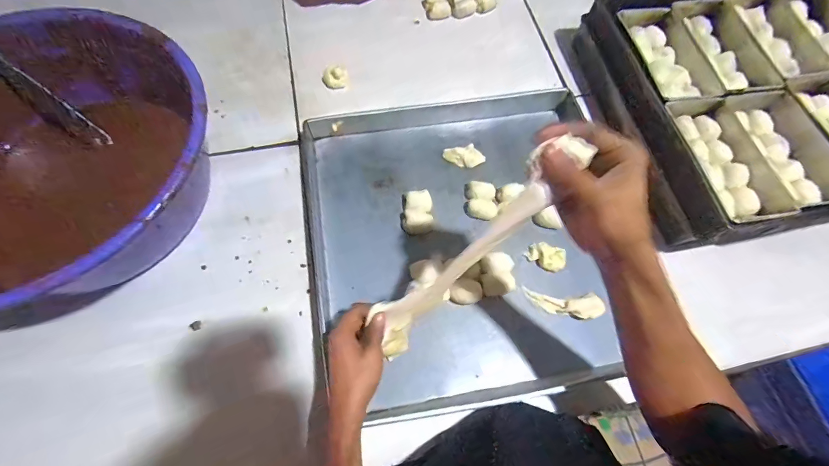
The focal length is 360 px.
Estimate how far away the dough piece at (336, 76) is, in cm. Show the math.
Edges: (321, 78), (348, 77)
Real size ≈ 4.8 cm
Size in pixels = sqrt((348 - 321)^2 + (78 - 77)^2) = 27 px
Distance = focal length * real size / size in pixels = 360 * 4.8 / 27 = 64.0 cm
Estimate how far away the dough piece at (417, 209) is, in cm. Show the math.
Edges: (417, 190), (417, 234)
Real size ≈ 6.9 cm
Size in pixels = 234 - 190 = 44 px
Distance = focal length * real size / size in pixels = 360 * 6.9 / 44 = 56.5 cm
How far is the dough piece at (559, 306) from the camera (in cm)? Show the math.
Edges: (527, 298), (605, 305)
Real size ≈ 11.3 cm
Size in pixels = sqrt((605 - 527)^2 + (305 - 298)^2) = 78 px
Distance = focal length * real size / size in pixels = 360 * 11.3 / 78 = 52.2 cm
